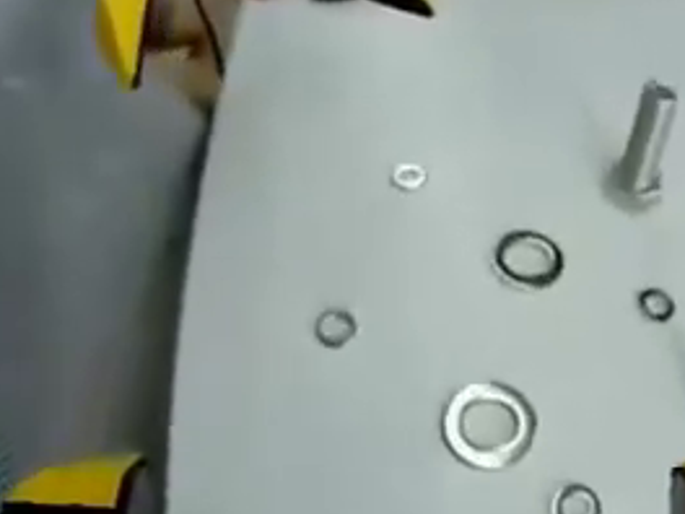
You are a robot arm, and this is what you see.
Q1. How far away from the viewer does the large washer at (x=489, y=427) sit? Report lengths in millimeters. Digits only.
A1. 194

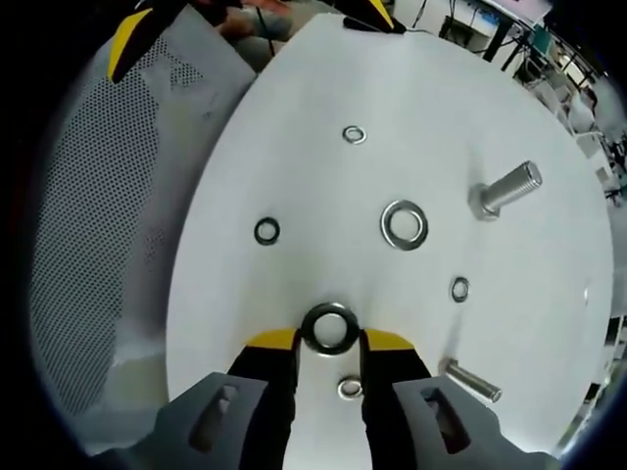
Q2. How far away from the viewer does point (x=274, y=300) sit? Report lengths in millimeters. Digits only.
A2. 125

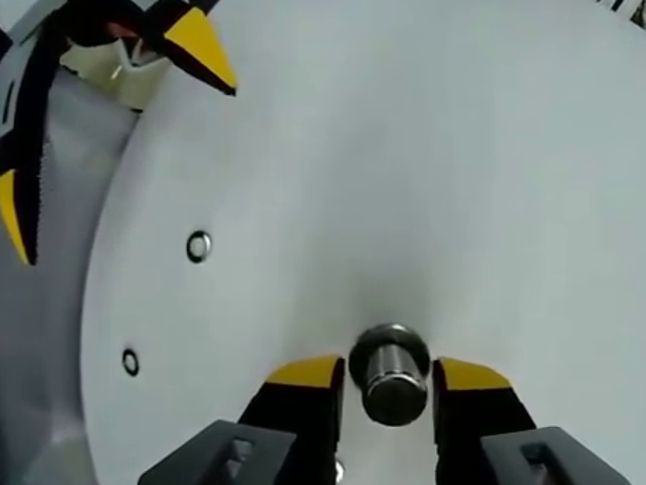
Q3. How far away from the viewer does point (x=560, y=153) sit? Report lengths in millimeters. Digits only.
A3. 135

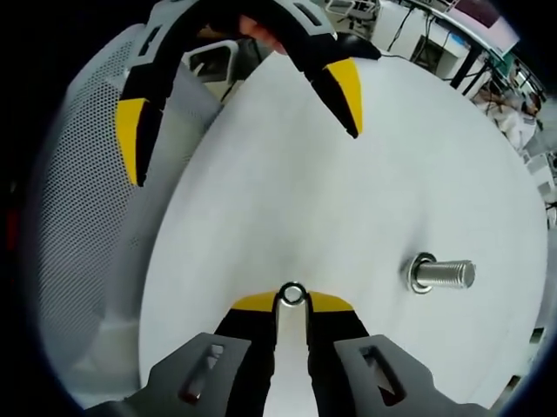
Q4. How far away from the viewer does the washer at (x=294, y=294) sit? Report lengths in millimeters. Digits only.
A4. 125

